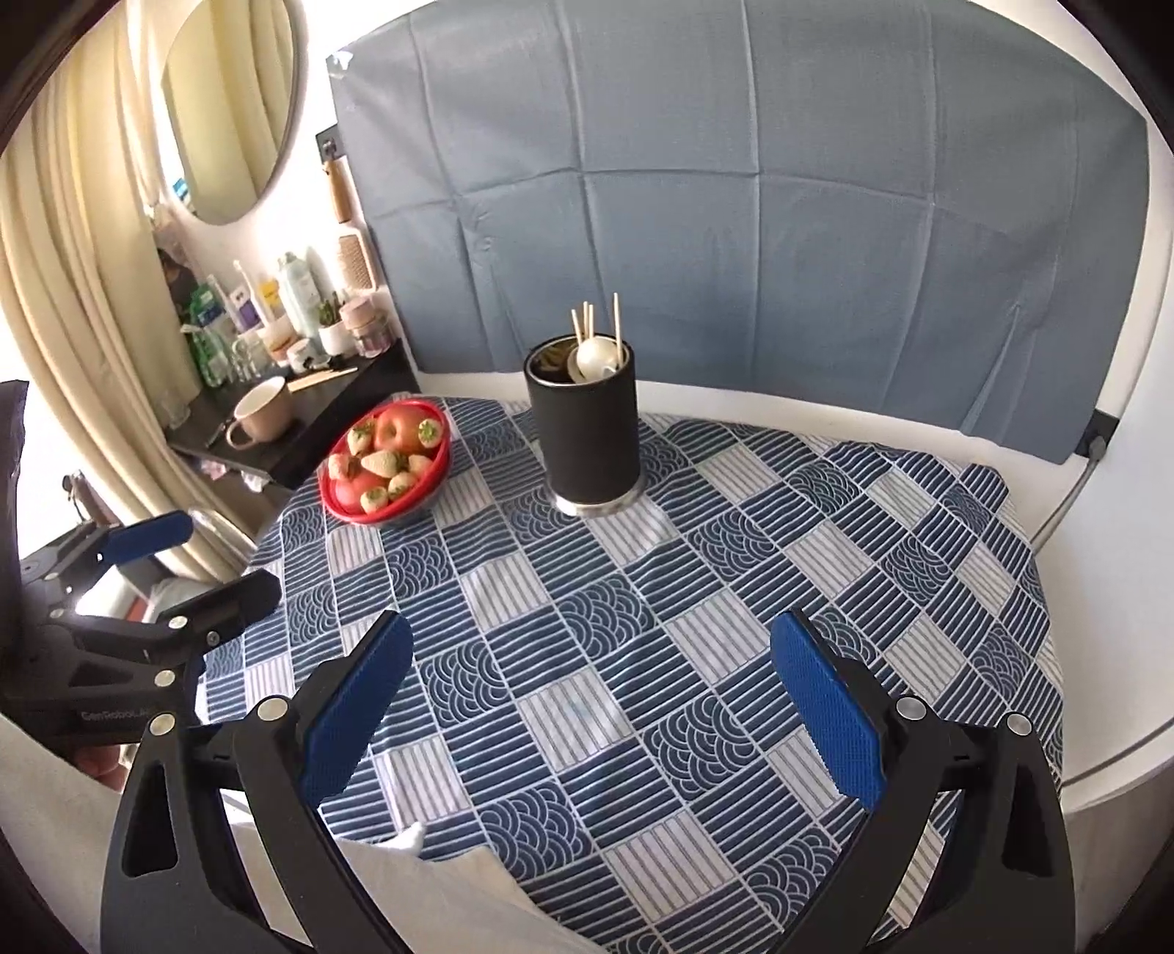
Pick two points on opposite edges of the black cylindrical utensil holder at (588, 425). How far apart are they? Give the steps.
Actual span ≈ 10.1 cm
Opposite edges: (537, 429), (637, 421)
Span in pixels = √((637 - 537)² + (429 - 421)²) = 100 px
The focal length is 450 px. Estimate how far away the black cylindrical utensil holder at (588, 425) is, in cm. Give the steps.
Distance from the camera = focal length × actual span / span in pixels = 450 × 10.1 / 100 = 45.5 cm
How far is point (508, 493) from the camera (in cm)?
53.5
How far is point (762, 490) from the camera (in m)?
0.488
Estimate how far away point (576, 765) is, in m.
0.310
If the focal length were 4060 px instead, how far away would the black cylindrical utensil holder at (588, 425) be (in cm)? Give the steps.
Distance from the camera = focal length × actual span / span in pixels = 4060 × 10.1 / 100 = 410.1 cm
